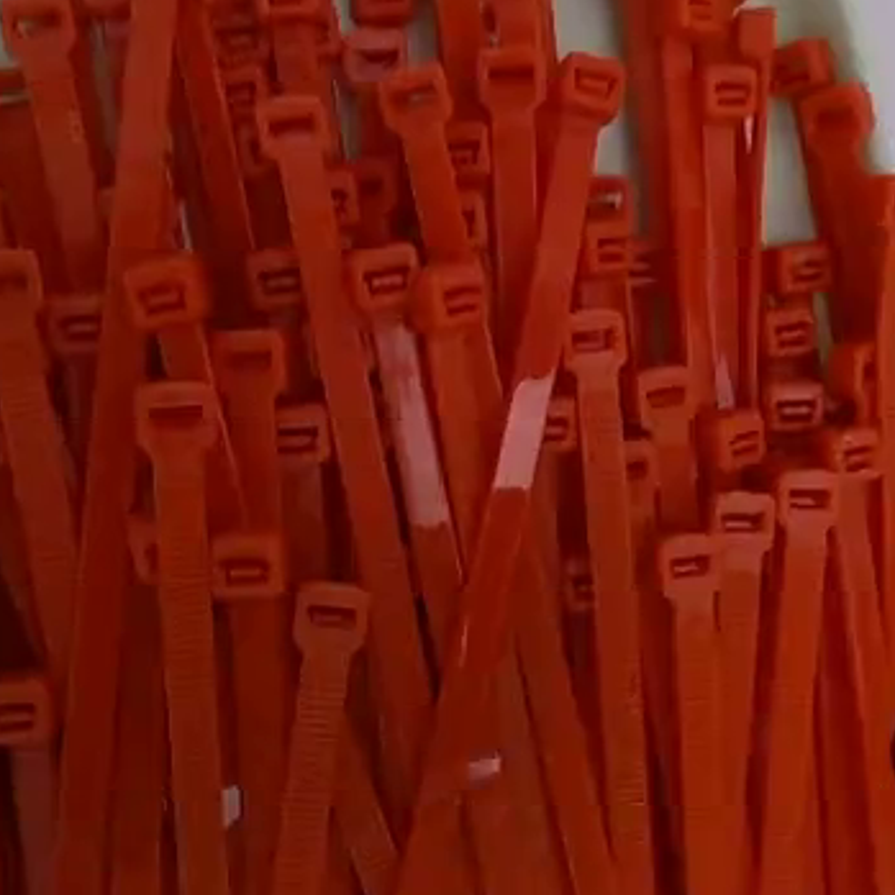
The z-distance from the camera to the strap located at [332, 609] is 130 mm.
Seen from the wrist camera, the strap located at [332, 609] is offset from the fingertips by 11 mm left.
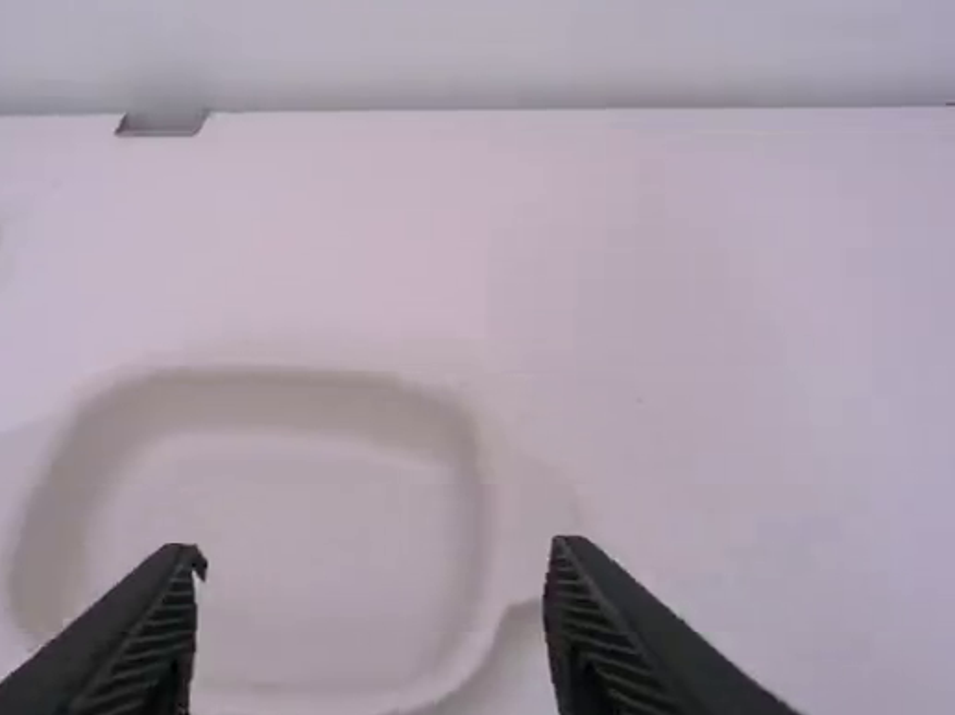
The z-distance from the camera to the shallow white dish located at [372, 538] is 304 mm.
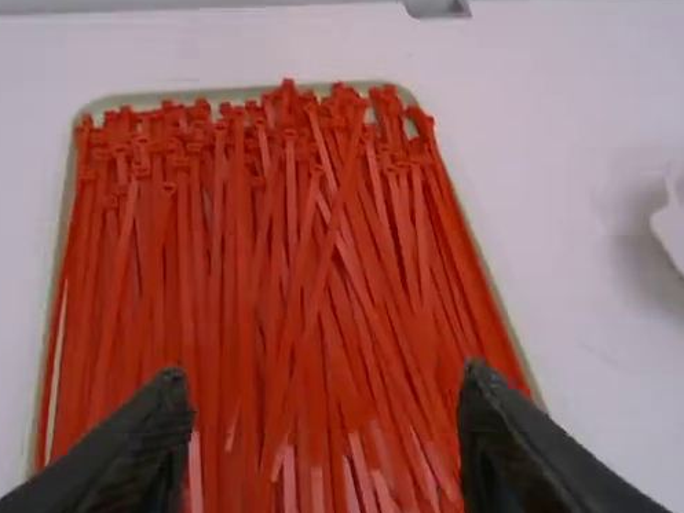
The z-distance from the camera to the shallow white dish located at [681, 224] is 333 mm.
